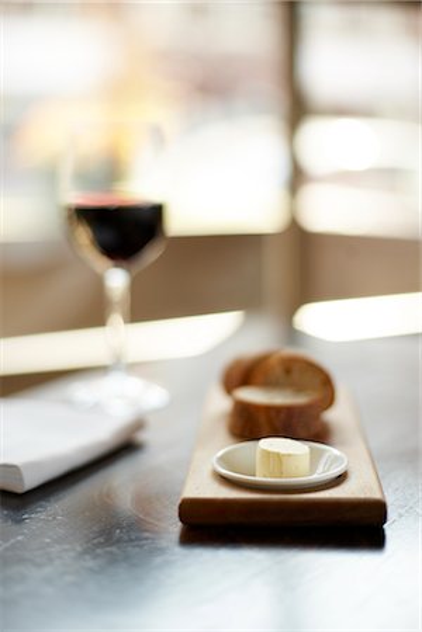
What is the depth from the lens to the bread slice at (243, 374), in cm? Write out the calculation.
Edges: (264, 351), (229, 395)
True size across the line of sight ≈ 3.7 cm
Apparent size = sqrt((264 - 229)^2 + (395 - 351)^2) = 56 px
Focal length ≈ 1460 px
Depth = focal length * true size / apparent size = 1460 * 3.7 / 56 = 96.5 cm
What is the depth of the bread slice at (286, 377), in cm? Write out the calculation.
Edges: (255, 364), (335, 395)
True size across the line of sight ≈ 5.5 cm
Apparent size = sqrt((335 - 255)^2 + (395 - 364)^2) = 86 px
Depth = focal length * true size / apparent size = 1460 * 5.5 / 86 = 93.4 cm
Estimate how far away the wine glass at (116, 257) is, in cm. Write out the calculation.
Edges: (110, 131), (116, 408)
True size across the line of sight ≈ 20.9 cm
Apparent size = sqrt((116 - 110)^2 + (408 - 131)^2) = 277 px
Depth = focal length * true size / apparent size = 1460 * 20.9 / 277 = 110.2 cm
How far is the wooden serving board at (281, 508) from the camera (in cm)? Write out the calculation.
Edges: (178, 503), (386, 503)
True size across the line of sight ≈ 11.0 cm
Apparent size = 386 - 178 = 208 px
Depth = focal length * true size / apparent size = 1460 * 11.0 / 208 = 77.2 cm
